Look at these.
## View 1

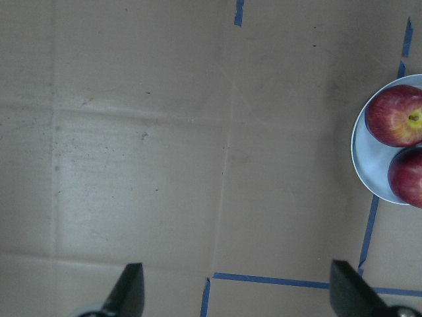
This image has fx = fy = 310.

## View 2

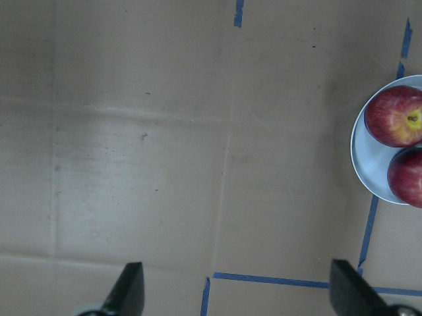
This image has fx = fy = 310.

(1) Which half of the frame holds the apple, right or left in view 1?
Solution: right
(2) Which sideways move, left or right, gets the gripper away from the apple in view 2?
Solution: left
